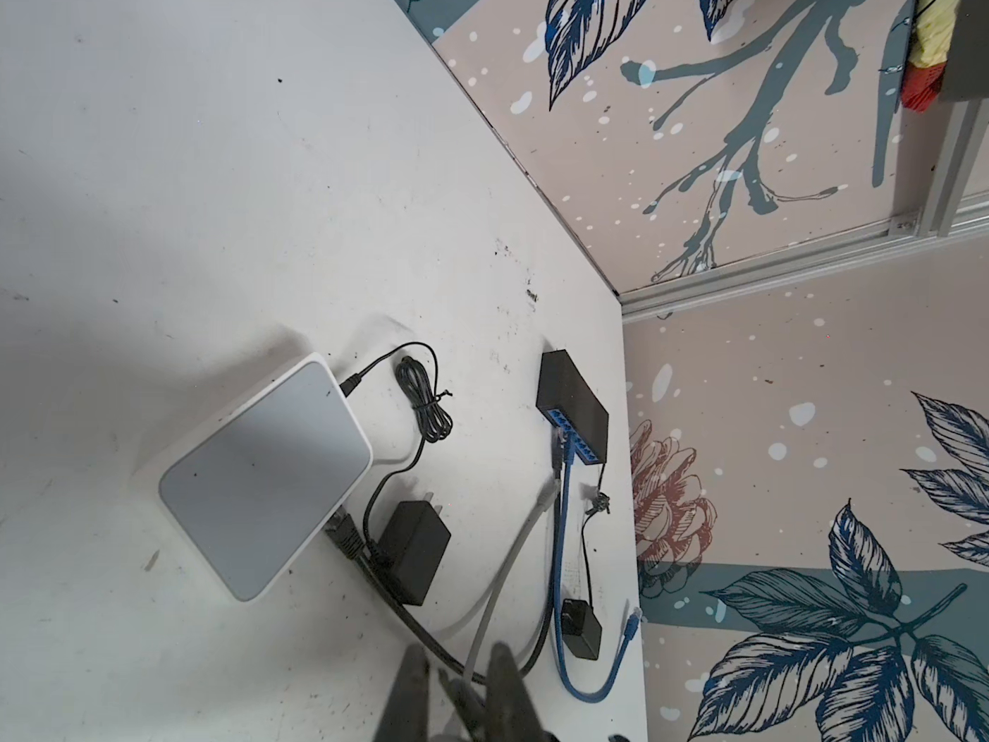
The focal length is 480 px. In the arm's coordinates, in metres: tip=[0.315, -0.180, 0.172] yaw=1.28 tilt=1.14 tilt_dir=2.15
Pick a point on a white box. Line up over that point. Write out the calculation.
White box: pixel (264, 477)
Where the gripper would land: (108, 612)
Offset right in the picture ≈ 0.043 m
Offset up in the picture ≈ 0.051 m
Picture right, in the arm's axes = (cos(yaw), sin(yaw)) = (cos(1.28), sin(1.28)) = (0.287, 0.958)
Picture up, in the arm's axes = (-sin(yaw), cos(yaw)) = (-0.958, 0.287)
Move = offset right × picture right + offset up × picture up = 0.043 × (0.287, 0.958) + 0.051 × (-0.958, 0.287) = (-0.037, 0.056) m
Target = tip + move = (0.315, -0.180) + (-0.037, 0.056) = (0.278, -0.124) m
Length of the move = √((-0.037)² + 0.056²) = 0.067 m
Lined up already (within 0.02 m)? 0.067 ≥ 0.02, so no
